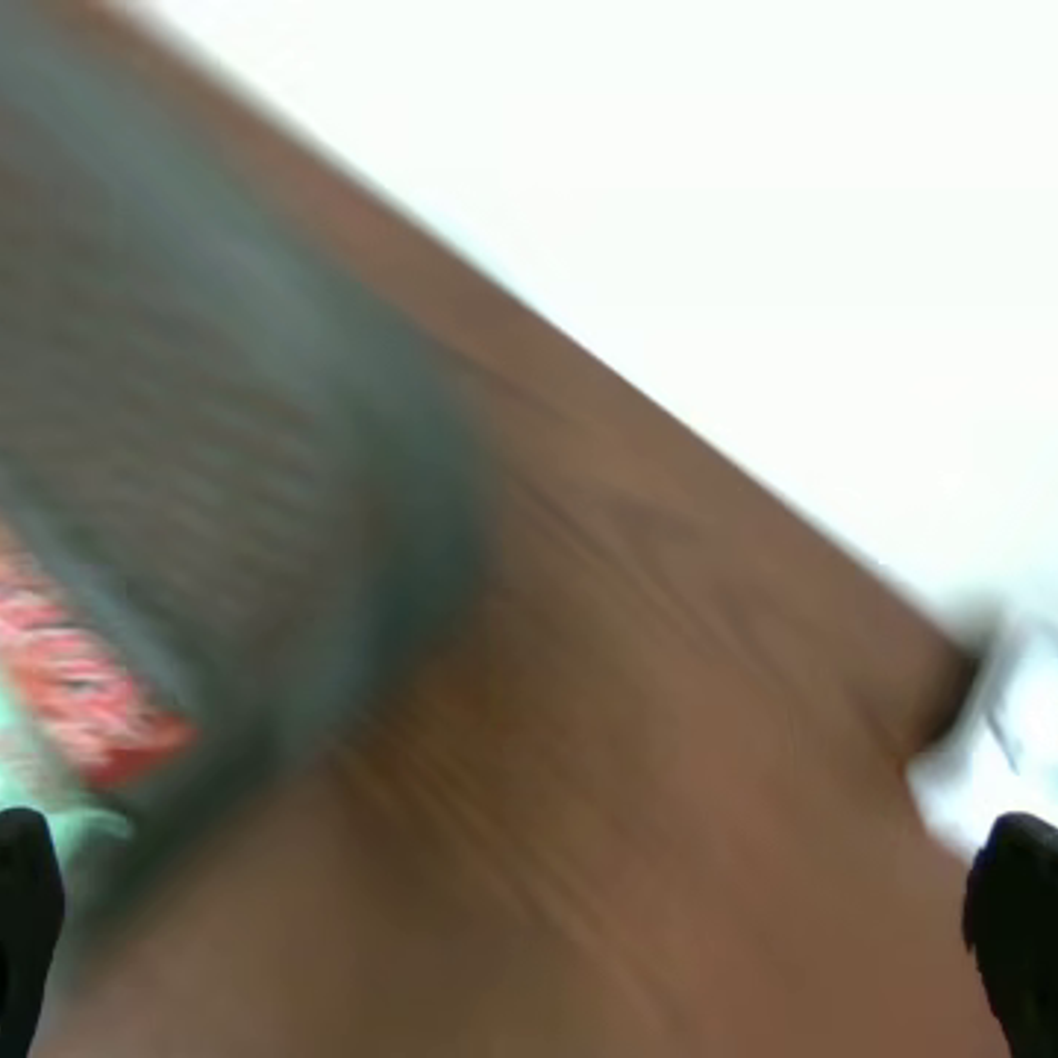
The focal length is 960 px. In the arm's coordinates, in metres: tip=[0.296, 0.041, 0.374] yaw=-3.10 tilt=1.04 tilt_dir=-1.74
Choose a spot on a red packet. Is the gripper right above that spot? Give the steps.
Red packet: pixel (4, 601)
Going straight down, the gripper lands at: (202, 1049)
Gap right in the picture ≈ -0.122 m
Gap up in the picture ≈ 0.180 m
Picture right, in the arm's axes = (cos(yaw), sin(yaw)) = (cos(-3.10), sin(-3.10)) = (-0.999, -0.042)
Picture up, in the arm's axes = (-sin(yaw), cos(yaw)) = (0.042, -0.999)
Move = gap right × picture right + gap up × picture up = -0.122 × (-0.999, -0.042) + 0.180 × (0.042, -0.999) = (0.129, -0.175) m
Target = tip + move = (0.296, 0.041) + (0.129, -0.175) = (0.425, -0.134) m
Length of the move = √(0.129² + (-0.175)²) = 0.217 m
Lined up (within 0.02 m)? 0.217 ≥ 0.02, so no
